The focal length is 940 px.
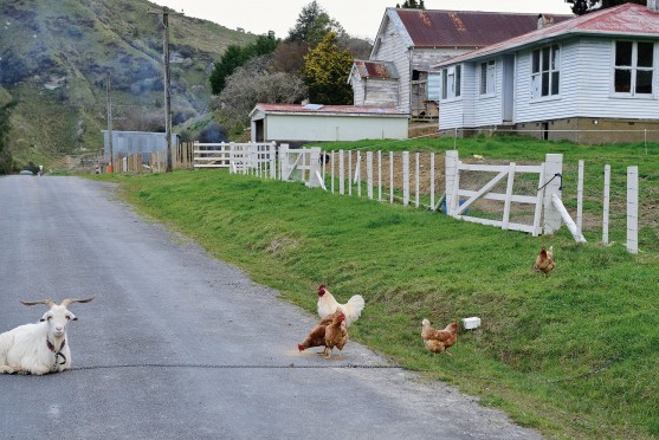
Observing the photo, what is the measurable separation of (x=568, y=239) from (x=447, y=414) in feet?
22.1

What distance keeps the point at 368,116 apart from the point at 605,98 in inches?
696

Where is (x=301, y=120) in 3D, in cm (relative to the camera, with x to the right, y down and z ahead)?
(-141, -498, 4665)

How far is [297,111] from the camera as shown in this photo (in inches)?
1826

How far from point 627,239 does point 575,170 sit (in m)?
8.33

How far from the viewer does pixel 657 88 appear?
102ft

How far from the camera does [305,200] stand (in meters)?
24.3

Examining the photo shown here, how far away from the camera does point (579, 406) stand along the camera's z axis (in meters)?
9.10

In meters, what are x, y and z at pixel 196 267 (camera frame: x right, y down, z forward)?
(-2.48, 0.90, 17.52)

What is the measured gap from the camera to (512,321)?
1149cm

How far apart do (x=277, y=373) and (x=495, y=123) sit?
2816cm

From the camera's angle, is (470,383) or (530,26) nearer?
(470,383)

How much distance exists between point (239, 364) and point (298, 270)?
24.0 feet

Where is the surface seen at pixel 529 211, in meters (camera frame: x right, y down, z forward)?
(3.78, -0.17, 17.70)

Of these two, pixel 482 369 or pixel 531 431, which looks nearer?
pixel 531 431

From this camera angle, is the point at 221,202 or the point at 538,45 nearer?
the point at 221,202

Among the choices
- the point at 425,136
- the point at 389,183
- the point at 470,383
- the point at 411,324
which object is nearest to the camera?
the point at 470,383

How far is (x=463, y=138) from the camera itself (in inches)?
1378

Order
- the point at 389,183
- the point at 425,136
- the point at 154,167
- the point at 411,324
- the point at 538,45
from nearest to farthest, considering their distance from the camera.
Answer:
1. the point at 411,324
2. the point at 389,183
3. the point at 538,45
4. the point at 425,136
5. the point at 154,167

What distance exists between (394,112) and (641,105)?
58.2 feet

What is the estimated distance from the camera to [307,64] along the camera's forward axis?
62.2m

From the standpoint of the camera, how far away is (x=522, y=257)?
45.7ft

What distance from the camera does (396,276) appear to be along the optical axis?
14.7 m
